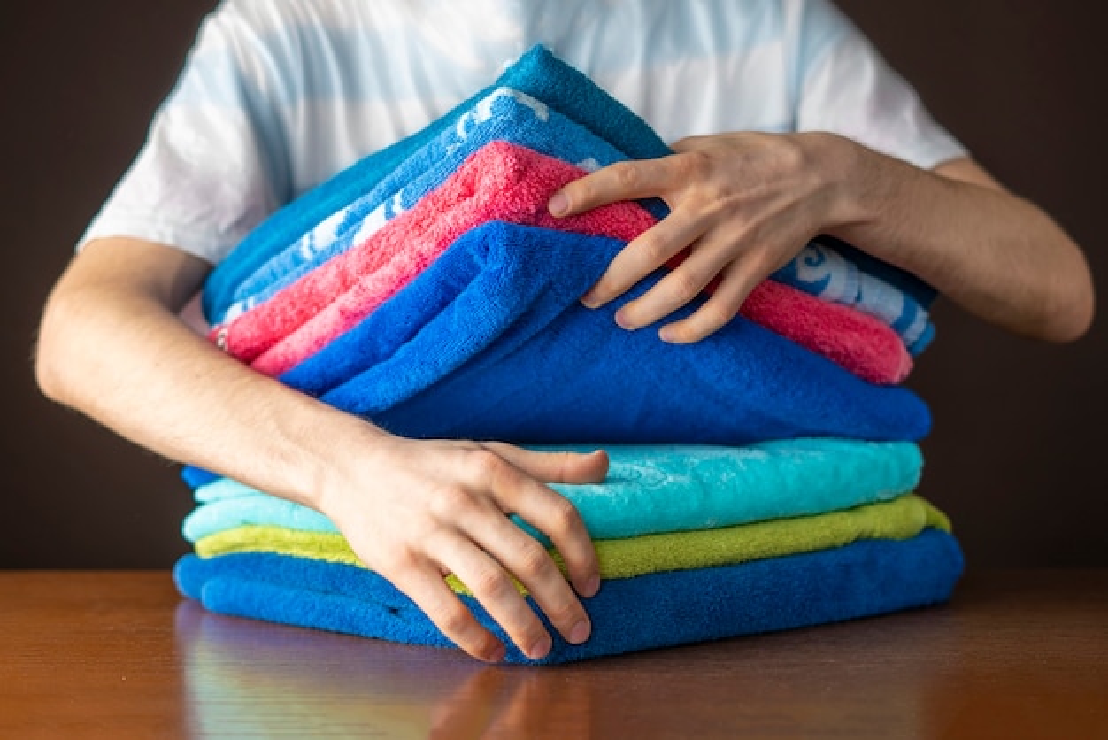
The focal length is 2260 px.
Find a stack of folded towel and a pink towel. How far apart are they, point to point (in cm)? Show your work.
Stack of folded towel: pixel (558, 372), depth ≈ 137.3 cm
Pink towel: pixel (526, 206), depth ≈ 131.2 cm
Gap across the image ≈ 9.8 cm
Depth gap = 137.3 − 131.2 = 6.1 cm
Distance = √(gap across the image² + depth gap²) = √(9.8² + 6.1²) = 11.5 cm
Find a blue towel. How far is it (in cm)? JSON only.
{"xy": [615, 604], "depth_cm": 131.0}
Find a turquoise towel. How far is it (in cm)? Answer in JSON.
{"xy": [655, 491], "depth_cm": 132.6}
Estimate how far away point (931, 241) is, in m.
1.550
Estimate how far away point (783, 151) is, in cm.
146.2
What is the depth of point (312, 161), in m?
1.751
